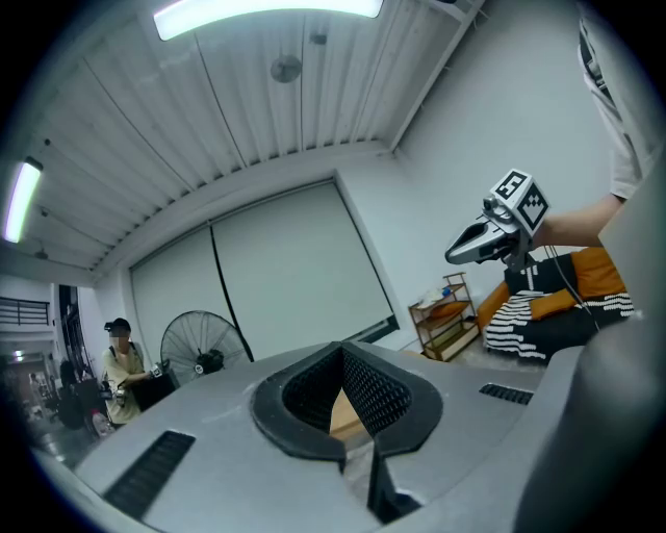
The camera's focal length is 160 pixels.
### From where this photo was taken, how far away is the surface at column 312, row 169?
Measured from the camera, the surface at column 312, row 169 is 176cm away.

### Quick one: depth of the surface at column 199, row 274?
By my estimate, the surface at column 199, row 274 is 157cm from the camera.

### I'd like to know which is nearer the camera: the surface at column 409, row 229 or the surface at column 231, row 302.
Looking at the surface at column 409, row 229 and the surface at column 231, row 302, the camera sits closer to the surface at column 231, row 302.

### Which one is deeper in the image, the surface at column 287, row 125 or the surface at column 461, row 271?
Between the surface at column 461, row 271 and the surface at column 287, row 125, the object deeper in the scene is the surface at column 461, row 271.

